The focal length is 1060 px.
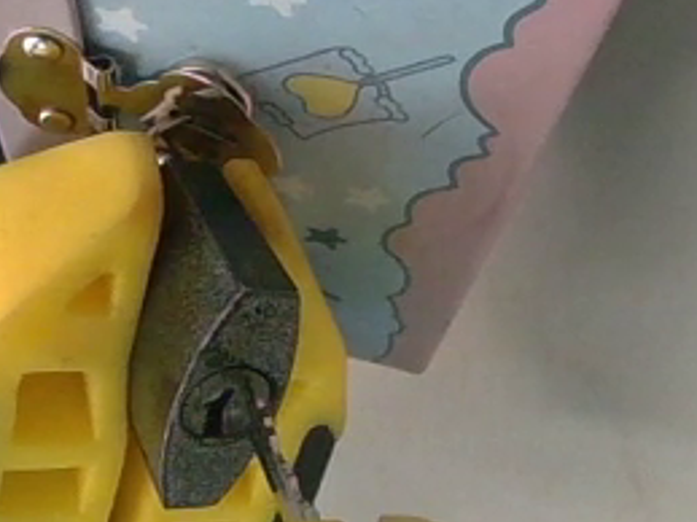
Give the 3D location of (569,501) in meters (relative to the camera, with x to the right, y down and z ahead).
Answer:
(0.048, 0.053, 0.236)

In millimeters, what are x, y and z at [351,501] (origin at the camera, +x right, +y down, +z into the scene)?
(1, 82, 365)

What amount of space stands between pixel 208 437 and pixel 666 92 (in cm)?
12.4

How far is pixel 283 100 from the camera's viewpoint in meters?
0.134

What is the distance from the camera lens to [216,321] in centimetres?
11.3

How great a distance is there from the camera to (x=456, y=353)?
0.952 ft

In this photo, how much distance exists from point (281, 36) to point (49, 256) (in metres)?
0.037

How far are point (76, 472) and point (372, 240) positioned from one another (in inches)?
2.14

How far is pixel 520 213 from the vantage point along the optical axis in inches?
10.09

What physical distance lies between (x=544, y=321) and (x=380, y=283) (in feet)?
0.281

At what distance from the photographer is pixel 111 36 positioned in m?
0.128

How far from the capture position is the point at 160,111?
134 millimetres

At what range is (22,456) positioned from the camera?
125mm

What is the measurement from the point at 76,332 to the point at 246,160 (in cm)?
3.2

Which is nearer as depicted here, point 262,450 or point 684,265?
point 262,450

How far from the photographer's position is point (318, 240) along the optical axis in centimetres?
16.1

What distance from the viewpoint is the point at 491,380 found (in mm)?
271

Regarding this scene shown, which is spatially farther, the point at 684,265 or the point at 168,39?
the point at 684,265

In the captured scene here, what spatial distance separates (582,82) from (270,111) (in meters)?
0.115

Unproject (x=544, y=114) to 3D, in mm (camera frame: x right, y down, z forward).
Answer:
(24, -18, 128)
